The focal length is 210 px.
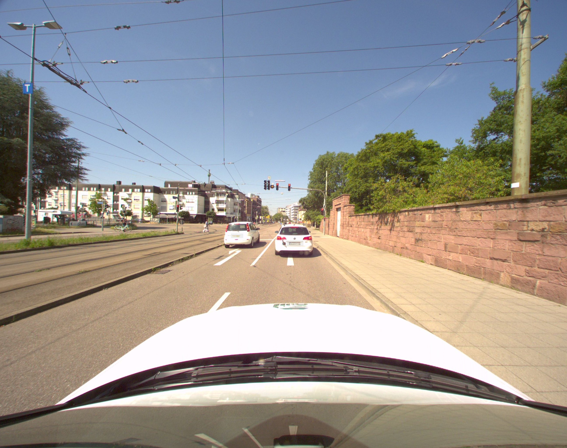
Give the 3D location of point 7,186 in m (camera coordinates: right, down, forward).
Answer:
(-34.18, -4.43, 25.90)

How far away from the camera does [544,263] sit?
3.90 meters

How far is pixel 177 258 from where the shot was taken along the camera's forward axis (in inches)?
334

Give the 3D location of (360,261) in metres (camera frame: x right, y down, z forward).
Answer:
(2.61, 1.37, 7.60)

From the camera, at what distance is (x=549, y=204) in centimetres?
384

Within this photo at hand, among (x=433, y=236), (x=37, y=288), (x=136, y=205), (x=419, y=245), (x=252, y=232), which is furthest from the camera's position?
(x=136, y=205)

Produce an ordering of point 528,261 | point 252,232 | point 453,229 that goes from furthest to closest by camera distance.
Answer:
point 252,232, point 453,229, point 528,261

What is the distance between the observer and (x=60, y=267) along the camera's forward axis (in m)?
6.57

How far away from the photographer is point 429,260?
23.2 feet

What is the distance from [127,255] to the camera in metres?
9.03

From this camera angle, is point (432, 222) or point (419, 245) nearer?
point (432, 222)

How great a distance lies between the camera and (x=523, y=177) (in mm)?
19277

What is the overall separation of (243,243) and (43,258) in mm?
8290

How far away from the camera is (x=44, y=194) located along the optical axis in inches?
1189

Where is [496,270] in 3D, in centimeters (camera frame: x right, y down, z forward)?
(473, 105, 479)

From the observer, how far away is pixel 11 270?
5946 mm

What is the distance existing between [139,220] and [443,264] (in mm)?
68652

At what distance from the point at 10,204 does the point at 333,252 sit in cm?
4068

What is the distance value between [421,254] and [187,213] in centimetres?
7405

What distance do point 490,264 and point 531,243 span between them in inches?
39.6

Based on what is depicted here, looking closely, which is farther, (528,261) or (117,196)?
(117,196)

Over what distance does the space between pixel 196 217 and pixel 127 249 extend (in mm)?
69600
